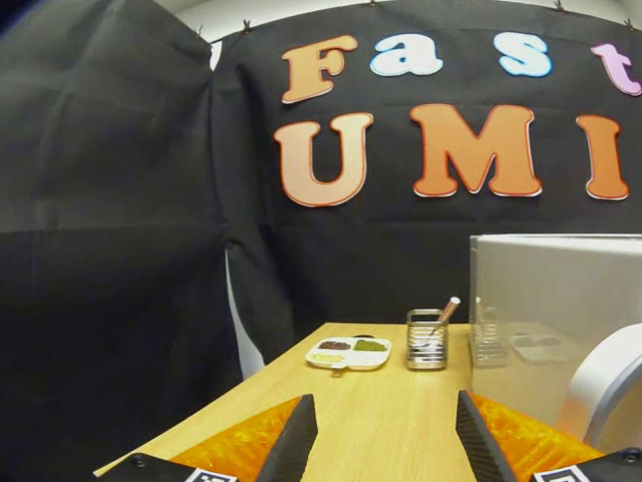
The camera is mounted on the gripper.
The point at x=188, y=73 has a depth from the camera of 94.8 cm.
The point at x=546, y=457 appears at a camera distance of 6.1 cm.
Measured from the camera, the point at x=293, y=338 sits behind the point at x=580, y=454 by 106.9 cm.
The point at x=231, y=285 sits 106.4 cm from the camera.
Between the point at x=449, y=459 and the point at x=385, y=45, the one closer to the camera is the point at x=449, y=459.
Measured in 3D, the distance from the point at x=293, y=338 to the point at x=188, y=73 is 117.9 cm.
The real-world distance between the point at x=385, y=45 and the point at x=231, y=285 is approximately 107.2 cm.
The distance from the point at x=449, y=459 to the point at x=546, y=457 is 26.1 cm.
